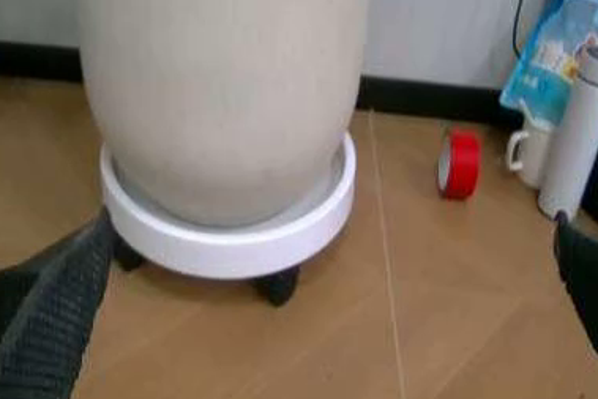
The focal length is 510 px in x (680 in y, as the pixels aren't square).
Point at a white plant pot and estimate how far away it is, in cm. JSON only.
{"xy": [227, 16], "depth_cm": 52.7}
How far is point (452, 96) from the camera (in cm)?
112.4
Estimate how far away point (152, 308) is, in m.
0.721
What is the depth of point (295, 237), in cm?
68.6
